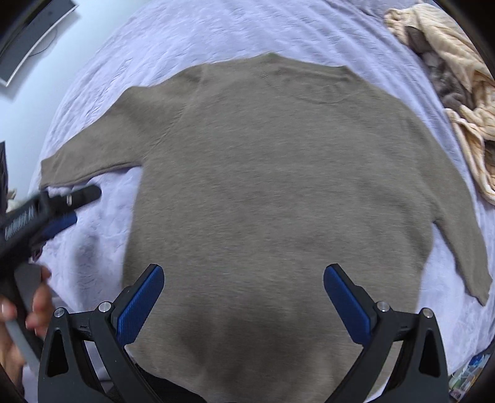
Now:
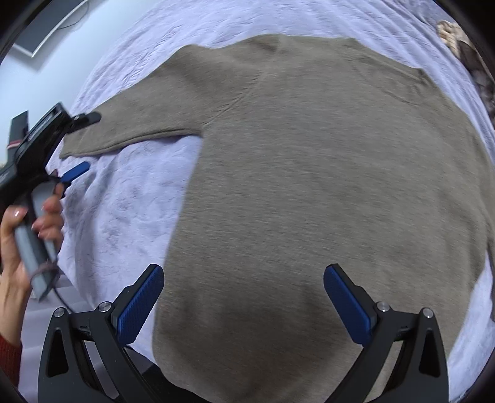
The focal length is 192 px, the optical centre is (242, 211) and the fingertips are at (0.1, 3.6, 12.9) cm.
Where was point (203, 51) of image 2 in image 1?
[142, 92]
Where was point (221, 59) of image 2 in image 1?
[155, 98]
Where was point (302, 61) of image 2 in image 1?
[220, 88]
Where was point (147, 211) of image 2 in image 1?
[109, 229]
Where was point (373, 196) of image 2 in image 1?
[277, 197]
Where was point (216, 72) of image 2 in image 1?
[151, 111]
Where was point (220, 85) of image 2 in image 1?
[154, 121]
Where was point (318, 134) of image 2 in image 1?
[227, 152]
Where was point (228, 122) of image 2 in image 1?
[159, 153]
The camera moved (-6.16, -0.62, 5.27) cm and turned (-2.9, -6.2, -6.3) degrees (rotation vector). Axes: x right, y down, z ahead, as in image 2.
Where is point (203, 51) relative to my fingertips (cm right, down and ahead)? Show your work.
Same point in image 1: (142, 92)
Lens distortion: too large to triangulate
Estimated depth: about 18.9 cm
Right of the camera: about -5.3 cm
Down from the camera: about -21.7 cm
Offset = (right, down, depth) - fingertips = (-5.3, -21.7, 18.9) - (0.1, 3.6, 12.9) = (-5.4, -25.3, 6.0) cm
Between the fingers? no
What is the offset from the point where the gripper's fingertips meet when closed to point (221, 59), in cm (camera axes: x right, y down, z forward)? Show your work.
Same point in image 1: (155, 98)
Lens distortion: too large to triangulate
Estimated depth: about 19.2 cm
Right of the camera: about -2.8 cm
Down from the camera: about -20.0 cm
Offset = (right, down, depth) - fingertips = (-2.8, -20.0, 19.2) - (0.1, 3.6, 12.9) = (-2.9, -23.6, 6.3) cm
Between the fingers? no
